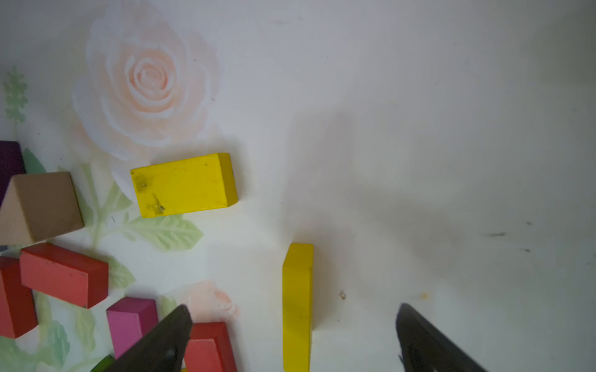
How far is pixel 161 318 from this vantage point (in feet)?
0.55

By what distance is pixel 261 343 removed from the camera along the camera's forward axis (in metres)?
0.15

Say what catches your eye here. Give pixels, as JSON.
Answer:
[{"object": "yellow brick", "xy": [298, 290]}]

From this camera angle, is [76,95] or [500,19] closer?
[500,19]

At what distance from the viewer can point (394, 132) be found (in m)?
0.12

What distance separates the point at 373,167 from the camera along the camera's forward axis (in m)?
0.12

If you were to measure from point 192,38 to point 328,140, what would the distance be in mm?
101

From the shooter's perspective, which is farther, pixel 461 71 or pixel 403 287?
pixel 403 287

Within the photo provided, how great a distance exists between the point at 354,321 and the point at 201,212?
0.409 feet

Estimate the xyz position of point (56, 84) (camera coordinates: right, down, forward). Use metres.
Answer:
(-0.167, -0.073, 0.148)

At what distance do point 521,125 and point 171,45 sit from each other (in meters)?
0.20

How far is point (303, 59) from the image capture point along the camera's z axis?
11.9cm

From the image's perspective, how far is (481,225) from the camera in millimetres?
118

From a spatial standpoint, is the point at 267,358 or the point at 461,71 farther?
the point at 267,358

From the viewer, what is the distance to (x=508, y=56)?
4.06 inches

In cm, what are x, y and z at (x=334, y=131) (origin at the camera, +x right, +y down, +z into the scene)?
(2.4, -3.4, 12.3)

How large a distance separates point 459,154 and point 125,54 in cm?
21.1

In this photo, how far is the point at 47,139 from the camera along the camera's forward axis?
0.16 m
